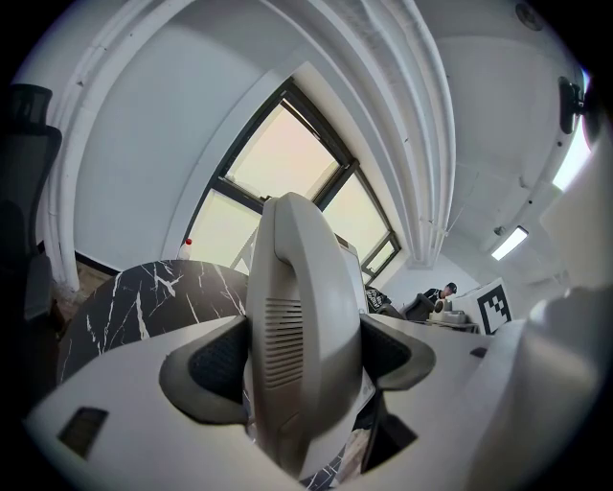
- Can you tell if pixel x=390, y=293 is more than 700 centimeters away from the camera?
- no
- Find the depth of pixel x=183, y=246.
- Maybe 59.3 centimeters.
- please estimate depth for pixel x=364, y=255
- Close to 230.6 centimeters.
